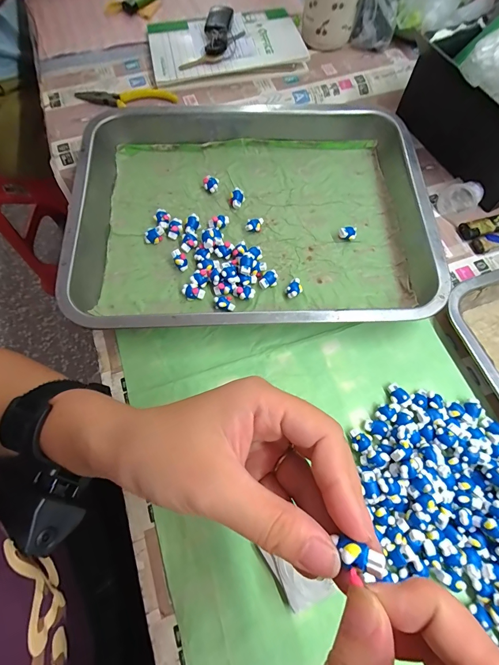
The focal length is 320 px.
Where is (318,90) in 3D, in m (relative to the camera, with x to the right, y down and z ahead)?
(0.088, -0.305, 0.409)

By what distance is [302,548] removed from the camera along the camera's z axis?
13.0 centimetres

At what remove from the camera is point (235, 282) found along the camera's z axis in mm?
317

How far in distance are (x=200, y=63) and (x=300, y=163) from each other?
18.5cm

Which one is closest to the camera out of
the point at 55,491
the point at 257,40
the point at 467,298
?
the point at 55,491

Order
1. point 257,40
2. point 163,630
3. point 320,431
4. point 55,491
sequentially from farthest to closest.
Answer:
point 257,40 → point 163,630 → point 55,491 → point 320,431

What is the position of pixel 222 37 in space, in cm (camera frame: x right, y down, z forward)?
(-3.3, -36.0, 39.5)

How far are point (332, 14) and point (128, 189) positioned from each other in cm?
33.0

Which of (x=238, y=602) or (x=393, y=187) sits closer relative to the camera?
(x=238, y=602)

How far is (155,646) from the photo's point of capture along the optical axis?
226 millimetres

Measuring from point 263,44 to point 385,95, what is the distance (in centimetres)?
16.9

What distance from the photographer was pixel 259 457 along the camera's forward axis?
168 mm

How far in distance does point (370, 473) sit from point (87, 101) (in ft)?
1.738

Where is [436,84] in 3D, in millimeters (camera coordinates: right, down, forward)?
(208, -276, 360)

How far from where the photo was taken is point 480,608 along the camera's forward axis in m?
0.231

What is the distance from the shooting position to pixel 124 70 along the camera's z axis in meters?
0.425

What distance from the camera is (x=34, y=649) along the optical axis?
162mm

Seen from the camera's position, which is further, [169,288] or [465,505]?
[169,288]

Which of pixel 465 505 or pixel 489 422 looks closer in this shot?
pixel 465 505

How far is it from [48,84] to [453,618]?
24.98 inches

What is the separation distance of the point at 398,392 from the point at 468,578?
5.46 inches

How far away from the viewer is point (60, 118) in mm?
417

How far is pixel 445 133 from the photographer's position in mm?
374
